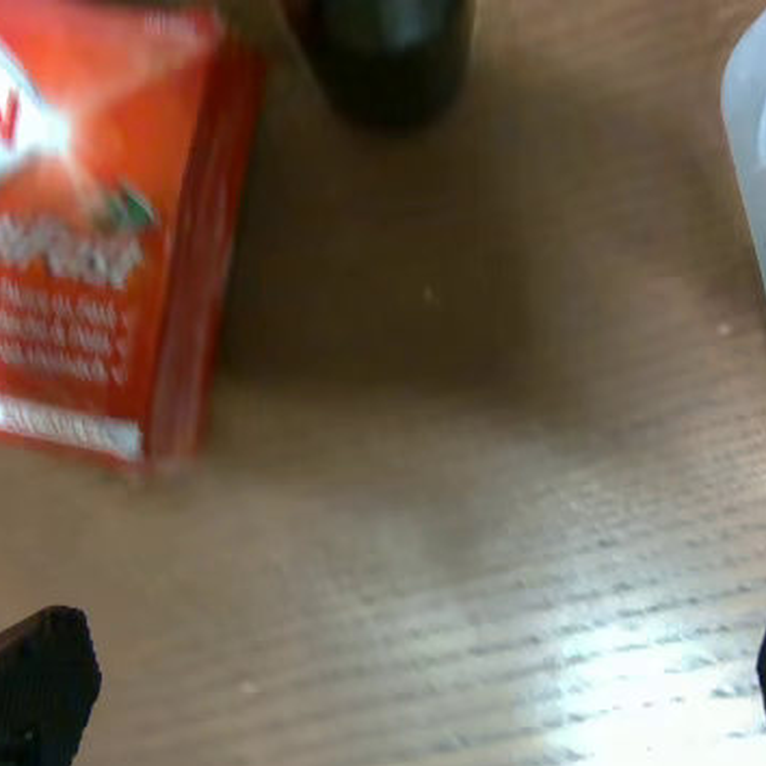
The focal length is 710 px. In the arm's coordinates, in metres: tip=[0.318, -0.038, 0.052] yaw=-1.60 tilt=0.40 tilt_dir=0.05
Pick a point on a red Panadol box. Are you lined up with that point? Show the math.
Red Panadol box: pixel (42, 133)
Spot straight below the gripper: (415, 523)
Error right in the picture: about -0.065 m
Error up in the picture: about 0.077 m
Picture right, in the arm's axes = (cos(yaw), sin(yaw)) = (cos(-1.60), sin(-1.60)) = (-0.029, -1.000)
Picture up, in the arm's axes = (-sin(yaw), cos(yaw)) = (1.000, -0.029)
Move = error right * picture right + error up * picture up = -0.065 * (-0.029, -1.000) + 0.077 * (1.000, -0.029) = (0.079, 0.063) m
Goal = tip + move = (0.318, -0.038) + (0.079, 0.063) = (0.397, 0.025) m
Distance to move = sqrt(0.079^2 + 0.063^2) = 0.101 m
Lined up (within 0.02 m)? 0.101 >= 0.02, so no
